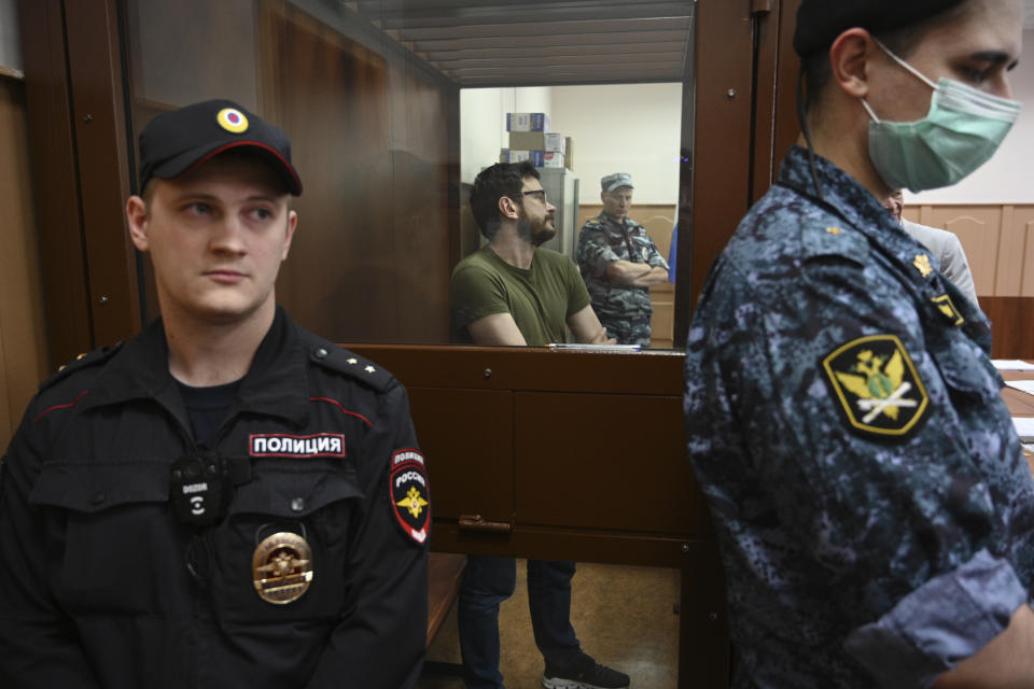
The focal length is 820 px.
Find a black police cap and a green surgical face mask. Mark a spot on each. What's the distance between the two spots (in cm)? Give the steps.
Black police cap: at (209, 141), depth ≈ 88.9 cm
Green surgical face mask: at (939, 135), depth ≈ 84.1 cm
Difference across the image ≈ 76.6 cm
Depth difference = 88.9 - 84.1 = 4.8 cm
Distance = sqrt(difference across the image^2 + depth difference^2) = sqrt(76.6^2 + 4.8^2) = 76.8 cm
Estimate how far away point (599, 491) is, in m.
1.285
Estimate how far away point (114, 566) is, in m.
0.884
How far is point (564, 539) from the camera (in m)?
1.295
